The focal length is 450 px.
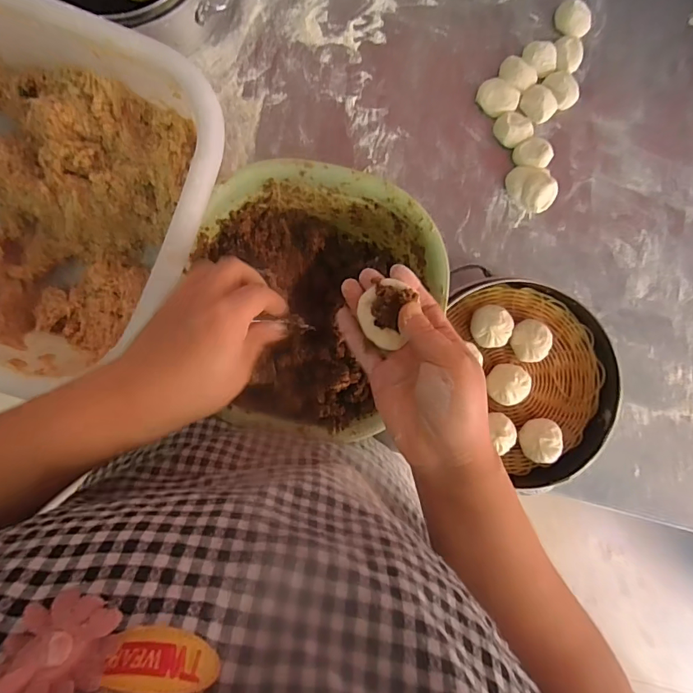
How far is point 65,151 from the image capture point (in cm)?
36.5

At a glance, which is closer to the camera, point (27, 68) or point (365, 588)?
point (365, 588)

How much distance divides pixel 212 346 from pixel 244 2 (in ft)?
1.40

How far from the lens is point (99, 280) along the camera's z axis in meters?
0.41

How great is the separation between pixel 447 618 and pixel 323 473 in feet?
0.33

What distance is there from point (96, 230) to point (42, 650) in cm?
36.6

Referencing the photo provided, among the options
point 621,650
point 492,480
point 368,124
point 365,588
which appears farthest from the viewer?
point 621,650

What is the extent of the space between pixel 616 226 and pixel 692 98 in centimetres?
18.1

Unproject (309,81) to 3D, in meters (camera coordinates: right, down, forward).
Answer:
(-0.042, -0.295, 0.466)

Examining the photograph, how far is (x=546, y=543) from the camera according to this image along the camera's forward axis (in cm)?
135.8

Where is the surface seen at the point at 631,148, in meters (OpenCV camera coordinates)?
(0.314, -0.223, 0.498)

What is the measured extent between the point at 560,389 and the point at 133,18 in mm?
542

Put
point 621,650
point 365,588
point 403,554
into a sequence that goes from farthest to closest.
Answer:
point 621,650 > point 403,554 > point 365,588

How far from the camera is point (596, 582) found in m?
1.38

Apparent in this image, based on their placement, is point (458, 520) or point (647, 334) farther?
point (647, 334)

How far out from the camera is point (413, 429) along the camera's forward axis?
1.040 ft

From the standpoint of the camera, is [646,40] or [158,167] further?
[646,40]

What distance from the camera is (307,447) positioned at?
365mm

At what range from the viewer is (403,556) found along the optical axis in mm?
237

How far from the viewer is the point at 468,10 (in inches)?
18.82

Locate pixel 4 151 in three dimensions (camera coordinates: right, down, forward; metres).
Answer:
(-0.320, -0.183, 0.383)

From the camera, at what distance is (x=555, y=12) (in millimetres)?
486

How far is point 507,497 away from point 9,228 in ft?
1.67
